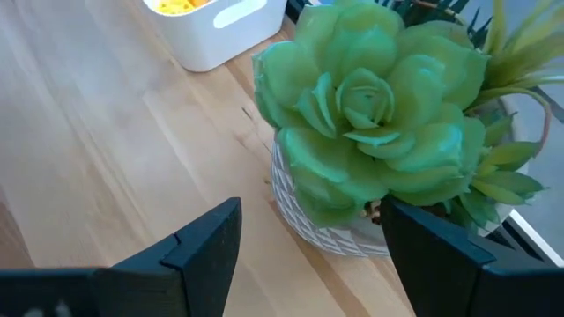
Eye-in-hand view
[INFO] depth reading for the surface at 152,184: 0.25 meters
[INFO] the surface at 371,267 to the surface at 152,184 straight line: 0.20 meters
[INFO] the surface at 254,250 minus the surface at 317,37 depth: 0.12 meters
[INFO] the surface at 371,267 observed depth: 0.24 meters
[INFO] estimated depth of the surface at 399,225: 0.09 meters
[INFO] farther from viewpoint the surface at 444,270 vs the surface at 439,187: The surface at 439,187
